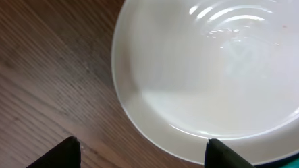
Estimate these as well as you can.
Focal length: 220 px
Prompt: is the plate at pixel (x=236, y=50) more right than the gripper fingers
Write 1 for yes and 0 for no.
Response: 1

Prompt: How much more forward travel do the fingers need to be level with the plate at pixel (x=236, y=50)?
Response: It's 89 mm.

